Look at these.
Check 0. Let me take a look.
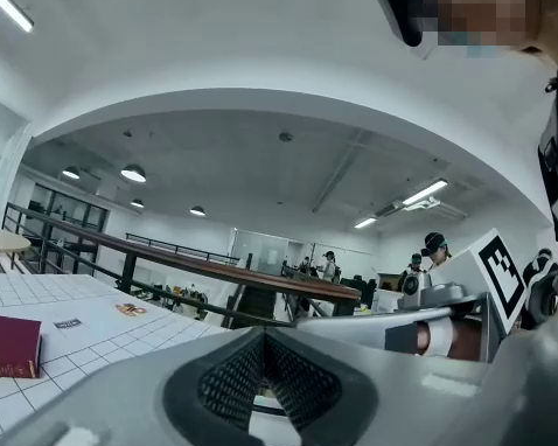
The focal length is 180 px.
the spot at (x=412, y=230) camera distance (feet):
15.9
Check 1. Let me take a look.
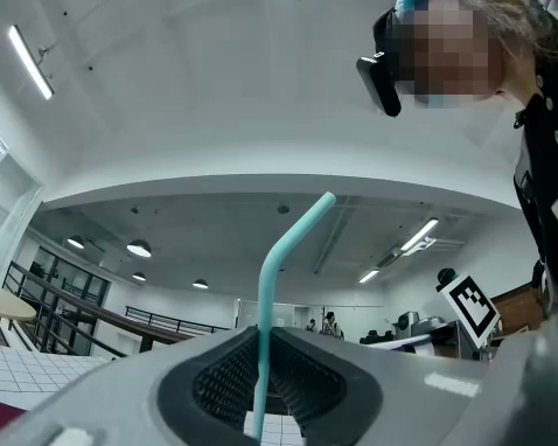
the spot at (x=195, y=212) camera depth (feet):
11.9
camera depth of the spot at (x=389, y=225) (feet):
12.3
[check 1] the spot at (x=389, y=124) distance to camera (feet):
5.8
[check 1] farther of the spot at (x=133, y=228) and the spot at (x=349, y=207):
spot at (x=133, y=228)
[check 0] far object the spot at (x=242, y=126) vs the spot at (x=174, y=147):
spot at (x=174, y=147)
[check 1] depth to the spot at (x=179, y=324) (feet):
15.4
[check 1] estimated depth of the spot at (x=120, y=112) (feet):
6.6
